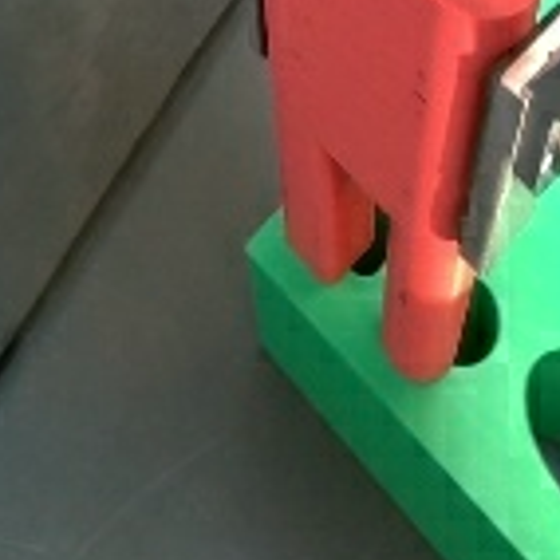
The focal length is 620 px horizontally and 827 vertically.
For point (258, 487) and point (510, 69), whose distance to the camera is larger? point (258, 487)
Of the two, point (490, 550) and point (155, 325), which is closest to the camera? point (490, 550)
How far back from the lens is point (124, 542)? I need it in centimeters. roughly 22.0 centimeters
